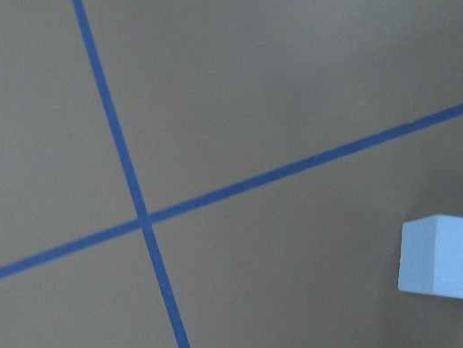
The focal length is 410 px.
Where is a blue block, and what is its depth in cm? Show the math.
Position in the image: (437, 241)
Edge pixels: (434, 295), (440, 216)
Size in pixels = √((440 - 434)² + (295 - 216)²) = 79 px
Real size ≈ 6.0 cm
Distance from the camera = focal length · real size / size in pixels = 410 · 6.0 / 79 = 31.1 cm
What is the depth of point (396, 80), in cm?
39.1
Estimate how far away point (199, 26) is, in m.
0.407
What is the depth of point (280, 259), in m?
0.374
